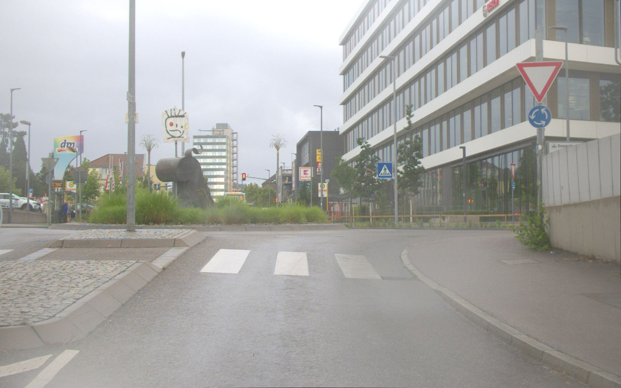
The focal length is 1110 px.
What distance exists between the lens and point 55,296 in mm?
9684

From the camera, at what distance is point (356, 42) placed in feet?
172

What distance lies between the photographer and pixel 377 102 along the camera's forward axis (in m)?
52.7

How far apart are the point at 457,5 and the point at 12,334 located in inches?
231

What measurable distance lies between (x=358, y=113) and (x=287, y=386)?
45.0 meters

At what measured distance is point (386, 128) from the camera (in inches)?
2077

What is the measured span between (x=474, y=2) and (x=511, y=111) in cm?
124

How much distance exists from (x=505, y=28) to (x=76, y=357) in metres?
5.68

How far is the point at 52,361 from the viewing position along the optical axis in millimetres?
9502

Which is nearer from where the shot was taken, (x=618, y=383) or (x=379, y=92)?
(x=618, y=383)

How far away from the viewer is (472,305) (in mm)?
12293

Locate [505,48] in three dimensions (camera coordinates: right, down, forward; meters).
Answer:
(2.11, -1.50, 11.88)

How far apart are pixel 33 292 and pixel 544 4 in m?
6.18

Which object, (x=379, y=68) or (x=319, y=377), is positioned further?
(x=379, y=68)

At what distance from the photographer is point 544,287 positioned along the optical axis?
1386 centimetres

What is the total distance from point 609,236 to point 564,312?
490cm

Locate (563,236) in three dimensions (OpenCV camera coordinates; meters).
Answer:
(4.30, 0.77, 18.70)

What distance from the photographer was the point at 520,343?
9765 mm

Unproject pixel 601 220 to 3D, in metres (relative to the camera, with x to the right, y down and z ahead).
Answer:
(4.38, 0.46, 16.55)

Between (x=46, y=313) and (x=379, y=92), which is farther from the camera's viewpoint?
(x=379, y=92)

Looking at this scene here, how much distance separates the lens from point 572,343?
9541 mm

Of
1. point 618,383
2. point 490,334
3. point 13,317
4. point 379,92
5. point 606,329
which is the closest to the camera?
point 618,383

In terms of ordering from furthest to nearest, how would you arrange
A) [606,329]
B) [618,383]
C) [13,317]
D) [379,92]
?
1. [379,92]
2. [606,329]
3. [13,317]
4. [618,383]
